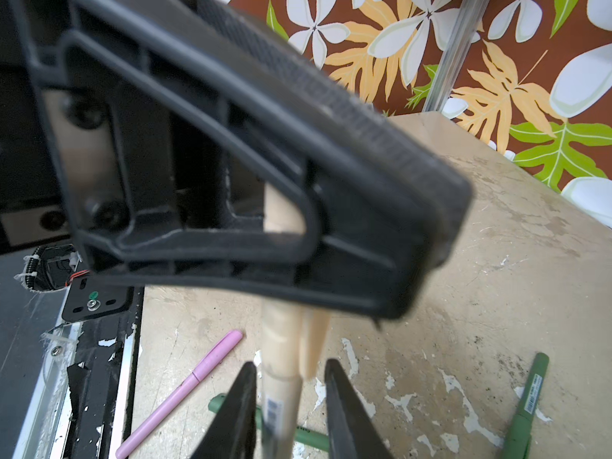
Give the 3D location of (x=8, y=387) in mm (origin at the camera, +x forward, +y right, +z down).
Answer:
(236, -296, 146)

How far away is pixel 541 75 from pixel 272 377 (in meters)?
0.722

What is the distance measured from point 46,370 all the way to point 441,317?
43.7cm

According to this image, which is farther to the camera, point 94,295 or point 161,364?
point 94,295

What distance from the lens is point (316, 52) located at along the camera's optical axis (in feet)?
1.833

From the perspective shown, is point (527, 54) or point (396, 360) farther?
point (527, 54)

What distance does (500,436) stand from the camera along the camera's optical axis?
0.825 ft

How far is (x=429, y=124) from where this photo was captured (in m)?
0.665

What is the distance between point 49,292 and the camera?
0.987 ft

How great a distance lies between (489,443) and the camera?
0.811ft

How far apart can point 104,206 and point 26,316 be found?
373 mm

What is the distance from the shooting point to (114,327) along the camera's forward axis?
0.930 feet

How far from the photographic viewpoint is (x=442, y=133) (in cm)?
63.5

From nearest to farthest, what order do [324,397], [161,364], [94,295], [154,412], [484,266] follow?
[324,397]
[154,412]
[161,364]
[94,295]
[484,266]

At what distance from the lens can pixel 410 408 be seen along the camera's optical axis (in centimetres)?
25.9

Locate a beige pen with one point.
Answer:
[280, 358]

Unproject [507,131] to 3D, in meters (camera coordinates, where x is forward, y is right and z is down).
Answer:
(0.603, 0.440, -0.204)

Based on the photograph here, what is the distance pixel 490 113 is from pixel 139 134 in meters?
0.774
